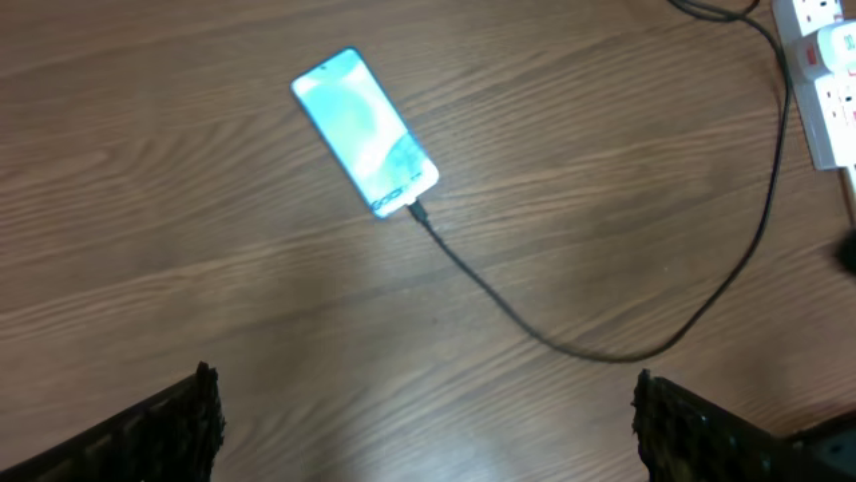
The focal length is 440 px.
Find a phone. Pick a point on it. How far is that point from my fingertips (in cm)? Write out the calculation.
Where the fingertips would meet: pixel (424, 396), depth ≈ 9.5 cm
Phone: pixel (372, 142), depth ≈ 42.6 cm
Forward = object depth − fingertip depth = 42.6 − 9.5 = 33.1 cm
Right of the fingertips ≈ -5.5 cm
Down from the fingertips ≈ -13.1 cm
Distance = √(forward² + right² + down²) = √(33.1² + (-5.5)² + (-13.1)²) = 36.0 cm
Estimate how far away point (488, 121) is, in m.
0.450
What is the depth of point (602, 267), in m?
0.467
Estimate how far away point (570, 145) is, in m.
0.462
